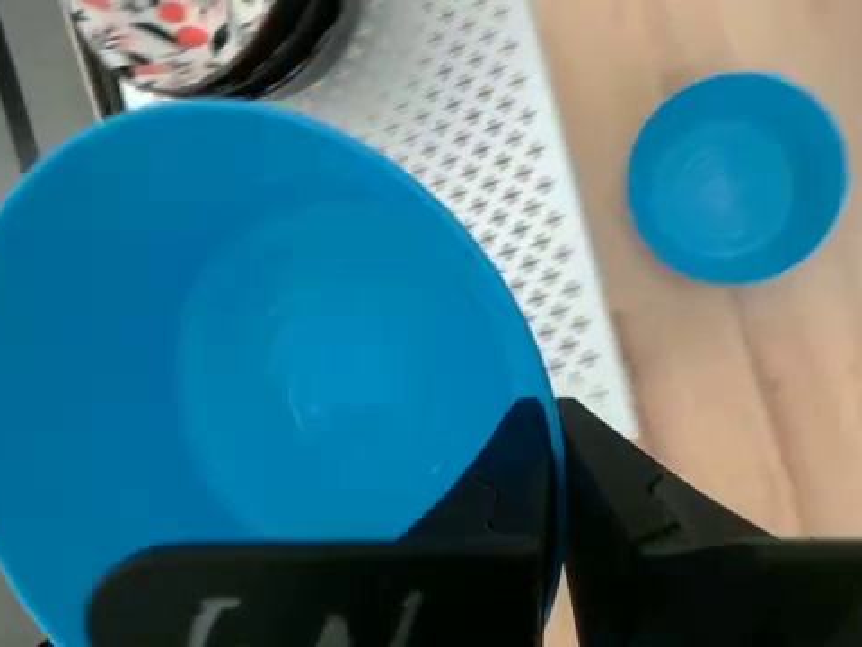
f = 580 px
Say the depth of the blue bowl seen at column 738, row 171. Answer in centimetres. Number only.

36.6

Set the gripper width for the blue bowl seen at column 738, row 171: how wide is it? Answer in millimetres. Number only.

119

